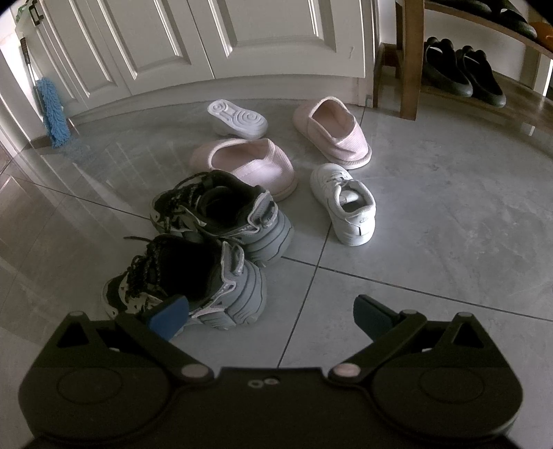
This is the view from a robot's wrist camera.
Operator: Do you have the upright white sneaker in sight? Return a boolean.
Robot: true
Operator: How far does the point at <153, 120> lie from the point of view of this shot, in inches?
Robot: 27.0 inches
